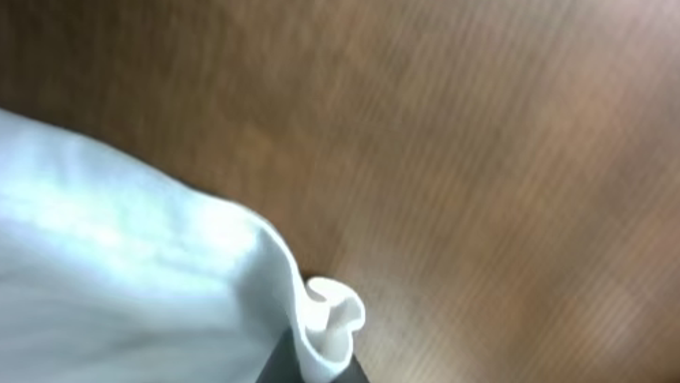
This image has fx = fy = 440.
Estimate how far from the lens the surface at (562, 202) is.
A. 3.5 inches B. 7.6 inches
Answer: A. 3.5 inches
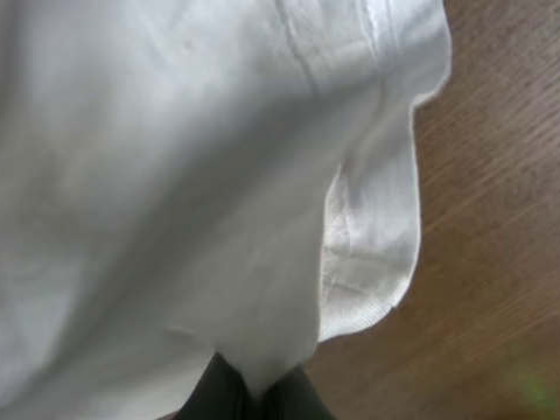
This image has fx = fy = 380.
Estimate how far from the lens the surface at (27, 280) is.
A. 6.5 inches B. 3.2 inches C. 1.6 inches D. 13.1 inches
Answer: A. 6.5 inches
